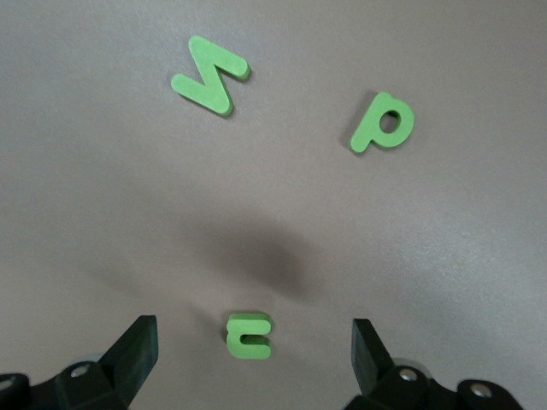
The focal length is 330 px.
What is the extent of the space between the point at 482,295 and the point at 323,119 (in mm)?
134

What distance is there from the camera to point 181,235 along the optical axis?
0.184 m

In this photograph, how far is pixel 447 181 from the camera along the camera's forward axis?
0.178m

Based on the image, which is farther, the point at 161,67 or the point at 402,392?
the point at 161,67

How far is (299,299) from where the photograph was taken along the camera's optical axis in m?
0.188

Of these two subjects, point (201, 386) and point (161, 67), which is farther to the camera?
point (201, 386)

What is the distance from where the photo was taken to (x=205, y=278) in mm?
187

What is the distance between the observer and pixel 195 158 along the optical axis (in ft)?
0.585

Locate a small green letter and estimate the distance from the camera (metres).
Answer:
(249, 336), 0.191 metres

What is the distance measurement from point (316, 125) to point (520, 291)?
0.148 m

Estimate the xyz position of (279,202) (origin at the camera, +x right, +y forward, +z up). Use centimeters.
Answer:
(0.2, 18.1, 0.4)

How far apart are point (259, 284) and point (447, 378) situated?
12.5 cm

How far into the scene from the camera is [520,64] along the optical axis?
170 mm

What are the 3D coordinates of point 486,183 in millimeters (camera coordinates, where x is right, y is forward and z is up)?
(114, 178, 14)

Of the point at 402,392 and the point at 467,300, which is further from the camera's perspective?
the point at 467,300

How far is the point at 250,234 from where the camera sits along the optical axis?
18.3 cm

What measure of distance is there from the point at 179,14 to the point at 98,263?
5.59 inches

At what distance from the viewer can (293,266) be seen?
0.185 m
